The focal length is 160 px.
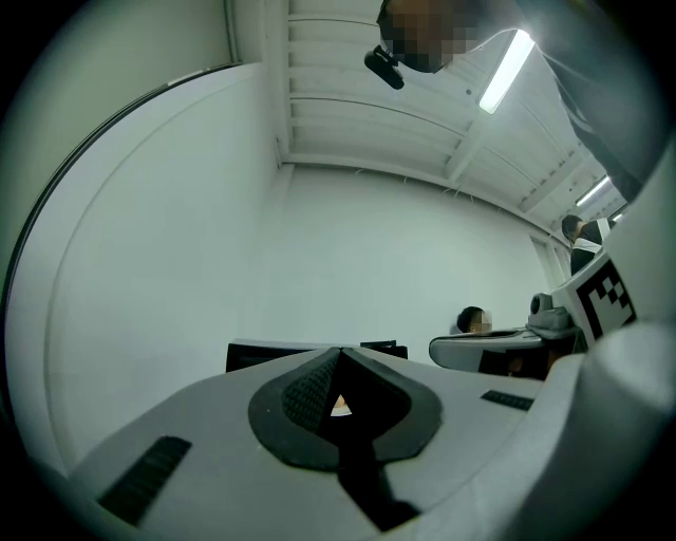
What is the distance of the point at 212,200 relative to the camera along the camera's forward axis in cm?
56.5

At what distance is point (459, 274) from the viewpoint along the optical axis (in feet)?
4.181

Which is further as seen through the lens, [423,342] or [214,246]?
[423,342]

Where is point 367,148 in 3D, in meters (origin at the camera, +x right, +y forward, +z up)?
(0.305, 1.442, 1.285)

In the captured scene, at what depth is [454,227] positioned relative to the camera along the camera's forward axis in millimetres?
1515

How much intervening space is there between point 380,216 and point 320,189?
26.32 inches

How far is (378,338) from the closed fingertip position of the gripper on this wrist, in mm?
1018

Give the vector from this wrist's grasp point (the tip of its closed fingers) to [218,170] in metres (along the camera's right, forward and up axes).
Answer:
(-0.550, 0.440, 0.499)

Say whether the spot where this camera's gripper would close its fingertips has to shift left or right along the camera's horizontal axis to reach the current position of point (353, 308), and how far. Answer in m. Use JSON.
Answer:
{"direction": "right", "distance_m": 0.095}

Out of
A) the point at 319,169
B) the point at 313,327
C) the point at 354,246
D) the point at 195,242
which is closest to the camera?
the point at 195,242

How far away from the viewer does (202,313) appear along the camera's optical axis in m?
0.557

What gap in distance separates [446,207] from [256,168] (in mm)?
1995

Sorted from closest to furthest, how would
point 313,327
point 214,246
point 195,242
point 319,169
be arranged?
point 195,242 → point 214,246 → point 313,327 → point 319,169

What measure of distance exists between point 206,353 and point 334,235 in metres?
1.160

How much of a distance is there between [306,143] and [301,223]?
3.125 feet

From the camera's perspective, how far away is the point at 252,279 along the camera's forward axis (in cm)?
101.5

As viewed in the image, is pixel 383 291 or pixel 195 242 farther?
pixel 383 291

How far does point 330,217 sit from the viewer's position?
138.8 centimetres

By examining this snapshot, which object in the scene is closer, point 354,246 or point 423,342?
point 423,342

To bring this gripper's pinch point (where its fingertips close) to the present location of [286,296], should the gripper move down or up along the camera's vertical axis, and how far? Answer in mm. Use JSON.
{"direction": "down", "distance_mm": 133}

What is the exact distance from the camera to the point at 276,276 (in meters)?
1.110

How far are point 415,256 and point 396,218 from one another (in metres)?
0.432

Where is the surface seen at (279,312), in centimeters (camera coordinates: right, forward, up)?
(-39.4, 101.1, -28.8)

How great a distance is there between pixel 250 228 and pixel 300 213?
52.3 centimetres

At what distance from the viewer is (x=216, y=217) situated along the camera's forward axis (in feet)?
2.000

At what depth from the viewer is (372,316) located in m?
1.063

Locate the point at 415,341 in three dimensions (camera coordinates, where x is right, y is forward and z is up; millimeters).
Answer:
(547, 1008, -514)
